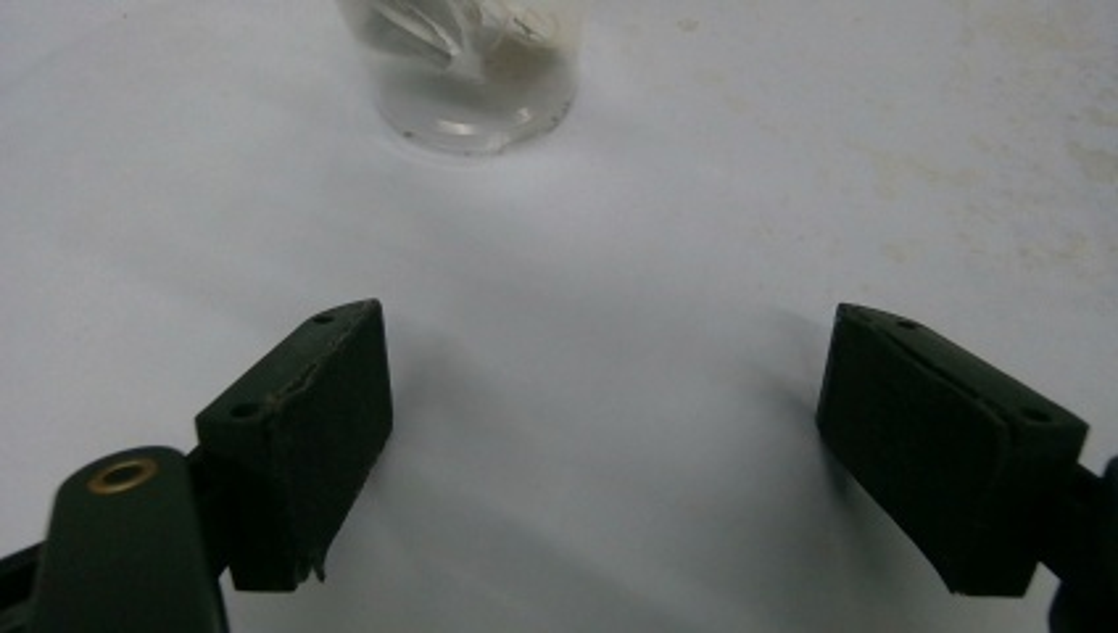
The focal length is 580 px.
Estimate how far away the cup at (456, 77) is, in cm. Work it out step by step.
True span ≈ 5.0 cm
Edge pixels: (373, 77), (576, 77)
Span in the image = 576 - 373 = 203 px
Depth = focal length * true span / span in the image = 580 * 5.0 / 203 = 14.3 cm
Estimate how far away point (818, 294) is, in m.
0.116
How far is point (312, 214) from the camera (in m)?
0.123
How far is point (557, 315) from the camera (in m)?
0.113
